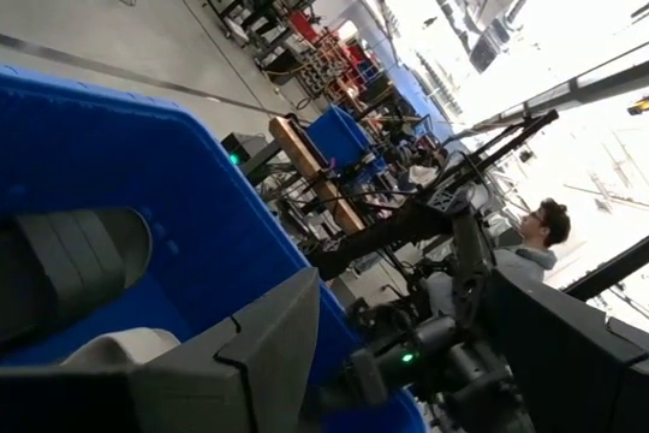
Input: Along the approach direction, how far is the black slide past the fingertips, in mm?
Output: 222 millimeters
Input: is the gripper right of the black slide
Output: yes
